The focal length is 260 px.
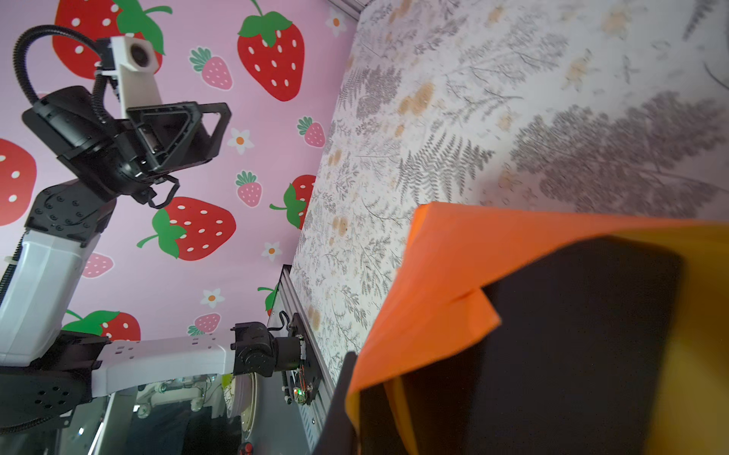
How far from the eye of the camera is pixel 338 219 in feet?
1.830

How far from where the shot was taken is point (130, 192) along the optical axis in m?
0.319

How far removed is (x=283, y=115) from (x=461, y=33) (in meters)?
0.512

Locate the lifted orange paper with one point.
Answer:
[442,276]

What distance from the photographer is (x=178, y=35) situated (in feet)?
1.877

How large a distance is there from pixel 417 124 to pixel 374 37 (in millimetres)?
311

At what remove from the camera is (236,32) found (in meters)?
0.615

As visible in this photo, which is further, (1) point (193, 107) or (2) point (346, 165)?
(2) point (346, 165)

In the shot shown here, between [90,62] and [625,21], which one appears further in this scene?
[90,62]

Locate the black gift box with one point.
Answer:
(572, 335)

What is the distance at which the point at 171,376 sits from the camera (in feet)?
1.378

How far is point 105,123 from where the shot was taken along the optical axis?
0.927ft

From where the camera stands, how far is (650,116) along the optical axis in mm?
173

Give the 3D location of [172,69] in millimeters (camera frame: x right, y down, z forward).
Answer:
(-430, -329, 583)

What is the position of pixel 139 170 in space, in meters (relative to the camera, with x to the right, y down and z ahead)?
(-0.243, -0.054, 0.281)

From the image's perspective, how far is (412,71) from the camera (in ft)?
1.385

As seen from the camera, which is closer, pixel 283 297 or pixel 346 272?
pixel 346 272

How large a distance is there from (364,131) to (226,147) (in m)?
0.389

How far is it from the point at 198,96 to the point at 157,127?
0.446 meters
